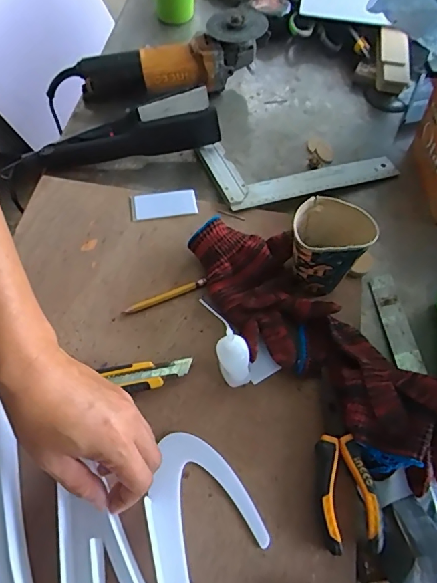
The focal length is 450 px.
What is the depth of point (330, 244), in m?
0.455
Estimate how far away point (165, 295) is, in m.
0.499
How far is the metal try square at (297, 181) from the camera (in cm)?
62.0
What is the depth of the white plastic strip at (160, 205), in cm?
56.9
